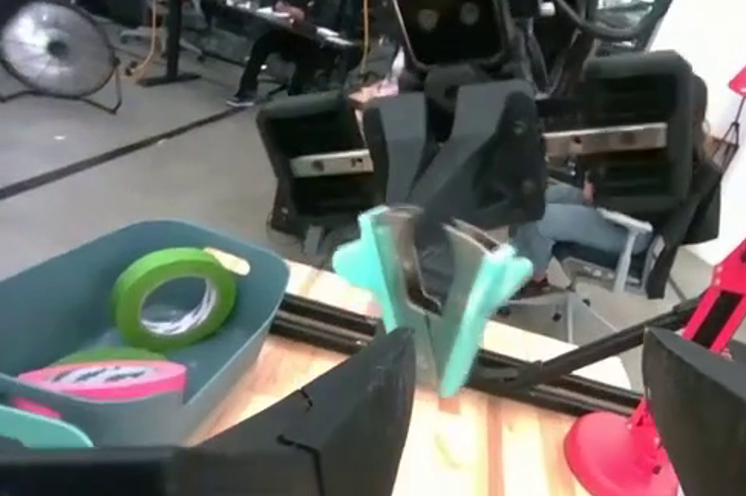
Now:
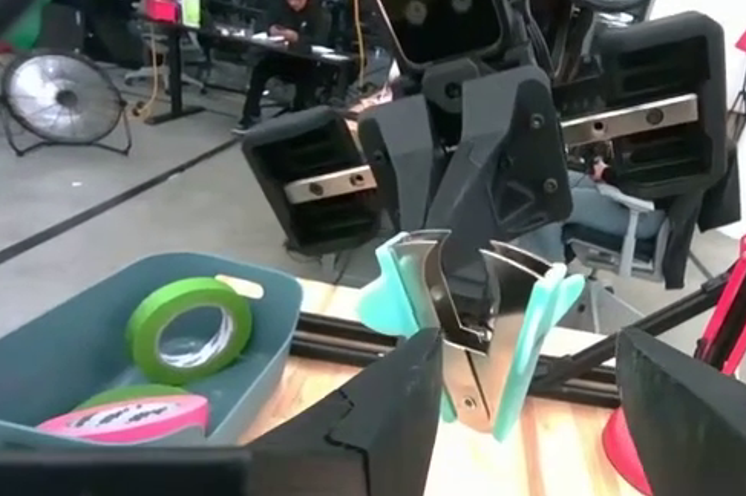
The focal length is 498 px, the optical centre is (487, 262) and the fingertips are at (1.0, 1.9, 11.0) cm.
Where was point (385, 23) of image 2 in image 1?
[398, 24]
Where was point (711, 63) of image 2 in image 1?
[679, 100]
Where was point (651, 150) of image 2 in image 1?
[624, 169]
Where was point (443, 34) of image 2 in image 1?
[450, 41]
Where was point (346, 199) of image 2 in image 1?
[345, 179]
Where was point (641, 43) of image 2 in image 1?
[620, 73]
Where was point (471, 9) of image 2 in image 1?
[477, 23]
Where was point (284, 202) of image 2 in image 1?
[287, 175]
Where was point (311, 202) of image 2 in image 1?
[312, 178]
